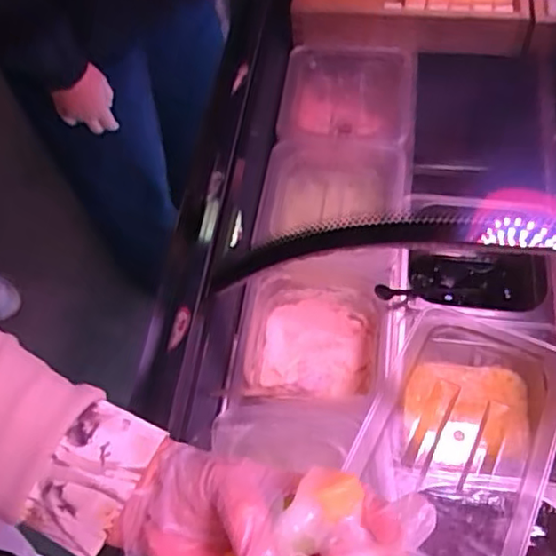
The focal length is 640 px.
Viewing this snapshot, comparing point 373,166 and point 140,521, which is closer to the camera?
point 140,521

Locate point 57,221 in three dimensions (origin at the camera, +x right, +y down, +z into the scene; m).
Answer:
(-0.581, -0.142, 1.760)

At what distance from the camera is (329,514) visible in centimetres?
30.0

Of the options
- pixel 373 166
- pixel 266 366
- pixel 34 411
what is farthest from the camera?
pixel 373 166

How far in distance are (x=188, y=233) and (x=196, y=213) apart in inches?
2.15

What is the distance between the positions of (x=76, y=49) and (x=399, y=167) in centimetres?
50.5

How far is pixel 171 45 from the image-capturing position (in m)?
1.188

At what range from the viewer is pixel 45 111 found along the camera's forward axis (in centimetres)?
119.4

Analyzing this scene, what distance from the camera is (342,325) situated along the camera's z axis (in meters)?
0.730

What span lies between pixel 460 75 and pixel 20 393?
94.9 centimetres

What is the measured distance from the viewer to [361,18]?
2.712 feet

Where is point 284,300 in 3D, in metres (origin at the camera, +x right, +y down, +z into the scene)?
(0.009, 0.028, 0.711)

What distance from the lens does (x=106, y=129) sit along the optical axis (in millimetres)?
1038

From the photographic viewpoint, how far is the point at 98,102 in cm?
99.3

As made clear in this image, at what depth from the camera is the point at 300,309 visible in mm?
733

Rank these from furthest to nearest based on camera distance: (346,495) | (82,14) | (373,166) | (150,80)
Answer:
(150,80)
(82,14)
(373,166)
(346,495)

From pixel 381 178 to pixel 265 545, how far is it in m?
0.557

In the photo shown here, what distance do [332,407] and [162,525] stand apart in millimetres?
273

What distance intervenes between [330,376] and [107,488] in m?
0.380

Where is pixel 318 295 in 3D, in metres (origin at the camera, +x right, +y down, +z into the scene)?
(0.047, 0.022, 0.709)

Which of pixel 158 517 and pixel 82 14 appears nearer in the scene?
pixel 158 517

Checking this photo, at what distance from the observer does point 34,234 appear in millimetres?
1789
